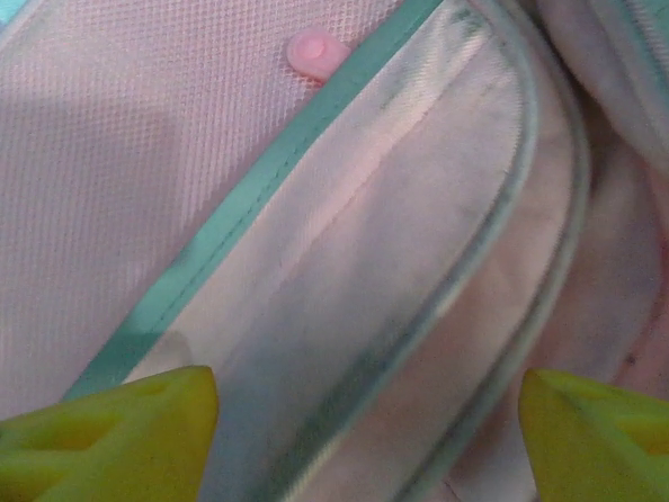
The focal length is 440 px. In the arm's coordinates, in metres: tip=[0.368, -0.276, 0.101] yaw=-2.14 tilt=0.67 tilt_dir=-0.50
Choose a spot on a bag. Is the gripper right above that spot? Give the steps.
Bag: at (351, 243)
Going straight down, the gripper lands at: (368, 387)
Offset right in the image ≈ -0.004 m
Offset up in the image ≈ 0.033 m
Image right, in the arm's axes = (cos(yaw), sin(yaw)) = (cos(-2.14), sin(-2.14)) = (-0.539, -0.842)
Image up, in the arm's axes = (-sin(yaw), cos(yaw)) = (0.842, -0.539)
Move = offset right × image right + offset up × image up = -0.004 × (-0.539, -0.842) + 0.033 × (0.842, -0.539) = (0.030, -0.014) m
Target = tip + move = (0.368, -0.276) + (0.030, -0.014) = (0.398, -0.290) m
Length of the move = √(0.030² + (-0.014)²) = 0.033 m
Lined up (within 0.02 m)? 0.033 ≥ 0.02, so no
